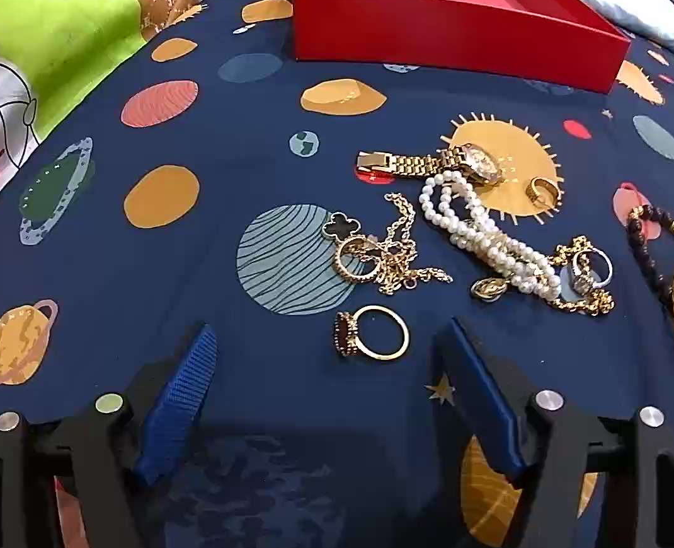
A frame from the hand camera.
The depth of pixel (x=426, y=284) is 0.138 meters.
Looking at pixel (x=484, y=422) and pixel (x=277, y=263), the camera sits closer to pixel (x=484, y=422).
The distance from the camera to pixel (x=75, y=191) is 0.155 meters.
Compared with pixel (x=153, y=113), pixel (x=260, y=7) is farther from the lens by 0.086 meters.
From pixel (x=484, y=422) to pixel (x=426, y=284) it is 0.062 meters.
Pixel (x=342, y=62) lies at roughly 0.218 meters from the camera.
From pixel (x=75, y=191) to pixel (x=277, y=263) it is 0.113 meters.
